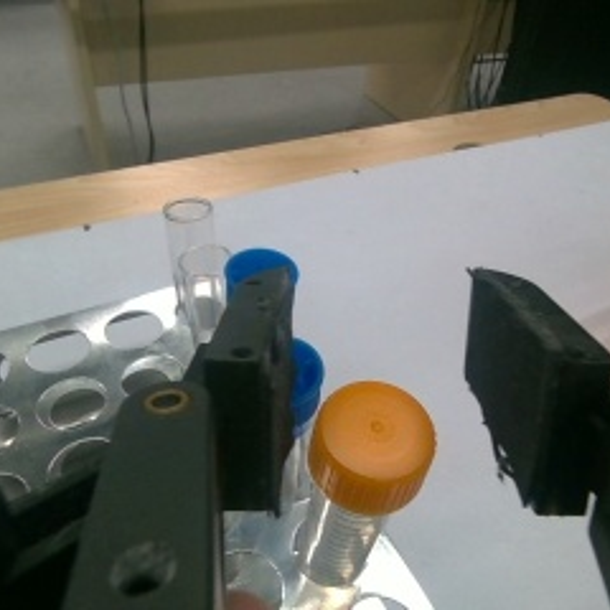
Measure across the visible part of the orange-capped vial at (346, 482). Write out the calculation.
Physical size ≈ 1.6 cm
Edges: (312, 472), (407, 500)
Apparent size = √((407 − 312)² + (500 − 472)²) = 99 px
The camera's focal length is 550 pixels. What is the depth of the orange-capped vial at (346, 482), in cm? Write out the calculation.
Distance from the camera = focal length × physical size ÷ apparent size = 550 × 1.6 ÷ 99 = 8.9 cm
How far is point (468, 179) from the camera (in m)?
0.434
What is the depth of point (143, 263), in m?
0.326
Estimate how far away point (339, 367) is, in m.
0.276
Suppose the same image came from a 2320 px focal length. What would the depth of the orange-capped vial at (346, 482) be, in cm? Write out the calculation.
Distance from the camera = focal length × physical size ÷ apparent size = 2320 × 1.6 ÷ 99 = 37.5 cm
